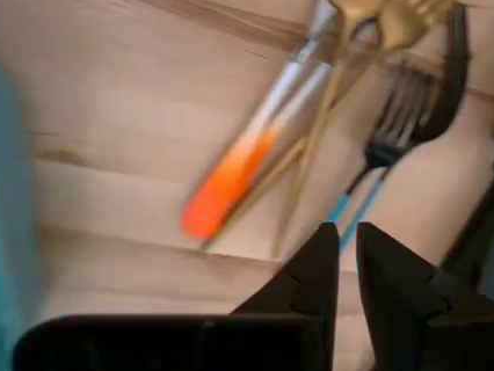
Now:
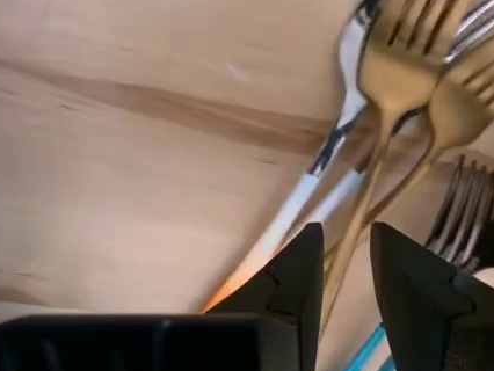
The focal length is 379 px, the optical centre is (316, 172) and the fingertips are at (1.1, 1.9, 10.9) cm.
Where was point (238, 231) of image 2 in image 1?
[237, 111]
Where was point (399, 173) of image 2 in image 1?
[356, 69]
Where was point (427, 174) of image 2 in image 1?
[376, 71]
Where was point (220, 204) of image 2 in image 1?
[224, 88]
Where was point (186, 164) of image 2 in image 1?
[200, 54]
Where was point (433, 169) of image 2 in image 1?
[381, 67]
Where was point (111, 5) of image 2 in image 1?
out of view
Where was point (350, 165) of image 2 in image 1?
[321, 60]
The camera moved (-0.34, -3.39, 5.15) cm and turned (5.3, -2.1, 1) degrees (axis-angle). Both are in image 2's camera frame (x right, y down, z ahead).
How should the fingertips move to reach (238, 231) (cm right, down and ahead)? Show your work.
In image 1: (237, 111)
Lens distortion: small
With the camera's turn undone = (237, 111) rotated by (-5.3, 2.1, -1) degrees = (251, 148)
Disparity in y = 148 − 231 = -83 px
Pixels from centre = 148 − 172 = -24 px
Depth = (focal length × move down − pixels from centre × move ahead) / disparity = (379 × (-3.39) − (-24) × 5.15) / (-83) = (-1284.81 − (-123.6)) / (-83) = -1161.21 / (-83) = 14.0 cm
Right of the camera = (x − centre x) × depth / focal length = (238 − 316) × 14.0 / 379 = -2.9 cm
Down from the camera = (y − centre y) × depth / focal length = (231 − 172) × 14.0 / 379 = 2.2 cm
From the fingertips = (right, down, depth) − fingertips = (-2.9, 2.2, 14.0) − (1.1, 1.9, 10.9) = (-4.0, 0.3, 3.1) cm
Between the fingers? no
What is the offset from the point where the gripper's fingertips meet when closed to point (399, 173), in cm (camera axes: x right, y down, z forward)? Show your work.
In image 1: (356, 69)
Lens distortion: small
With the camera's turn undone = (356, 69) rotated by (-5.3, 2.1, -1) degrees = (368, 105)
Disparity in y = 105 − 173 = -68 px
Pixels from centre = 105 − 172 = -67 px
Depth = (focal length × move down − pixels from centre × move ahead) / disparity = (379 × (-3.39) − (-67) × 5.15) / (-68) = (-1284.81 − (-345.05)) / (-68) = -939.76 / (-68) = 13.8 cm
Right of the camera = (x − centre x) × depth / focal length = (399 − 316) × 13.8 / 379 = 3.0 cm
Down from the camera = (y − centre y) × depth / focal length = (173 − 172) × 13.8 / 379 = 0.0 cm
From the fingertips = (right, down, depth) − fingertips = (3.0, 0.0, 13.8) − (1.1, 1.9, 10.9) = (1.9, -1.9, 2.9) cm
Between the fingers? no
